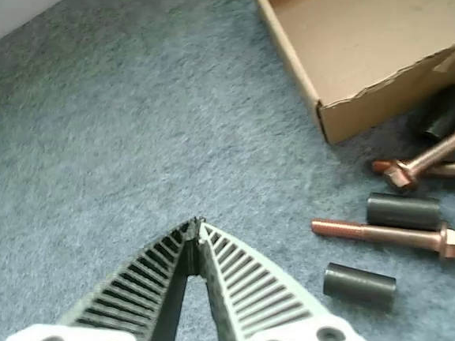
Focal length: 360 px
If the copper bolt at <446, 241> were pushed directly away from the centre of the photo, which way would it move in the image, left or right? Format: JSON

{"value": "right"}

Would the copper bolt at <446, 241> be in the half of this photo touching the neighbouring image if the neighbour went on the left? Format: JSON

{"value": "no"}

Which side of the box at <367, 49> would you tap to send it away from the middle of the picture, left or right? Format: JSON

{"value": "left"}

